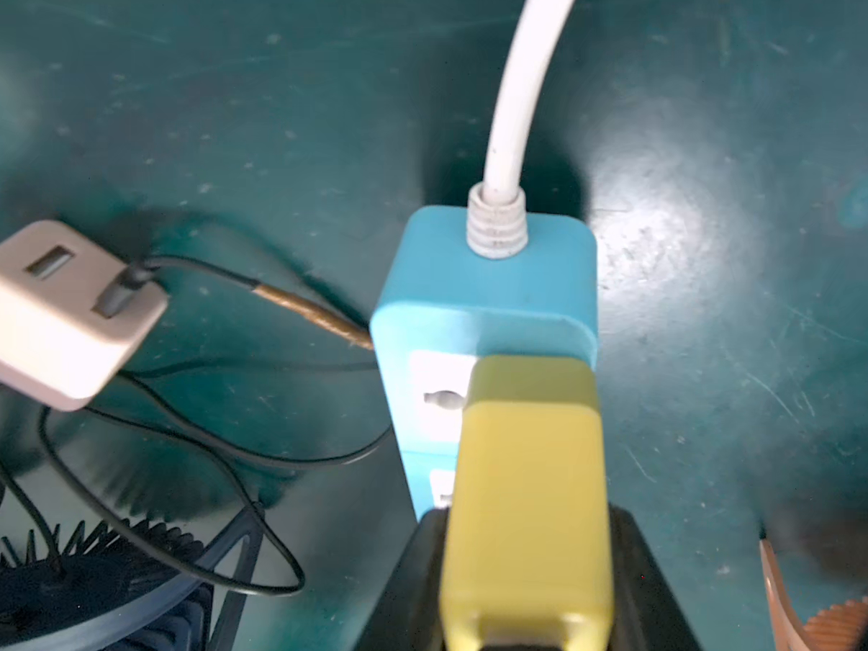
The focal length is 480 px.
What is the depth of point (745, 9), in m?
0.104
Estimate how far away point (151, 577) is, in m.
0.200
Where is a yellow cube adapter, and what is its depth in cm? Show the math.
Location: (525, 557)
Endpoints: (448, 524), (609, 533)
Size in the image = sqrt((609 - 448)^2 + (533 - 524)^2) = 161 px
Actual size ≈ 2.5 cm
Distance = focal length * actual size / size in the image = 480 * 2.5 / 161 = 7.5 cm
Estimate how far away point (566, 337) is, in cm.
10.3
